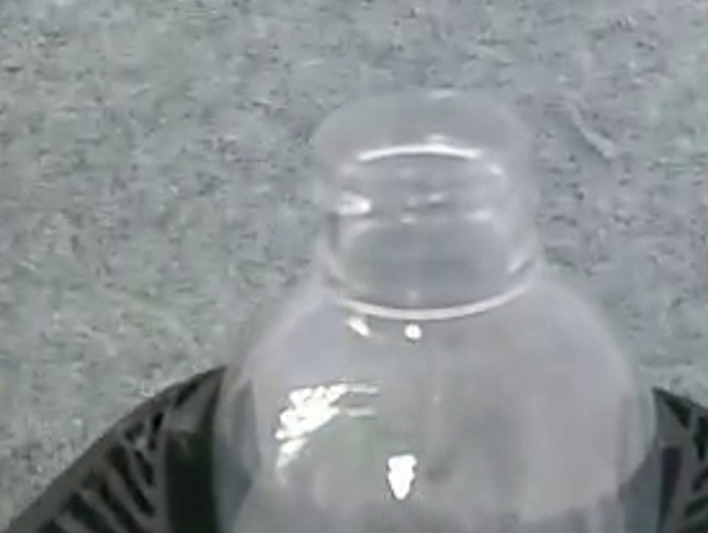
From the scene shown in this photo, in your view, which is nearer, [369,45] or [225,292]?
[225,292]

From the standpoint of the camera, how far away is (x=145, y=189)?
0.324 m

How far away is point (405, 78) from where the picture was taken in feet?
1.165

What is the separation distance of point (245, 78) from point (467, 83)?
2.67 inches

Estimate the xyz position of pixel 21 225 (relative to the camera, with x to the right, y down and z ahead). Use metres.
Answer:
(-0.087, -0.011, 0.315)

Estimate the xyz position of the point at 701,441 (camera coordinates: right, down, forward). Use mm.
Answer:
(35, 17, 115)

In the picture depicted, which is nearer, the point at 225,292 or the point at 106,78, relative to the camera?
the point at 225,292

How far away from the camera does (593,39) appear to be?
14.61 inches

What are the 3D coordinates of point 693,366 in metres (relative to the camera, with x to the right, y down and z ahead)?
(0.091, 0.027, 0.306)

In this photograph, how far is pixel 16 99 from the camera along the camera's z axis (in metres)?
0.338

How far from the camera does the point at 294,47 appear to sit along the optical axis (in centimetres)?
35.8

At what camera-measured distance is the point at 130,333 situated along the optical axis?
11.78 inches

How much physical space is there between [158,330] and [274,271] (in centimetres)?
3.4

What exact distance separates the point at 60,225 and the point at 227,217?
0.043 meters

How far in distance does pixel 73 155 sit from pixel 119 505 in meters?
0.232

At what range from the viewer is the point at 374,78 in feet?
1.161

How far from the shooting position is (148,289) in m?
0.306

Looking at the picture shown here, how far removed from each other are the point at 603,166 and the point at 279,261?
0.338ft

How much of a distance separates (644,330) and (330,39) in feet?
0.437

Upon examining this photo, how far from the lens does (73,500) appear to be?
10.8 centimetres
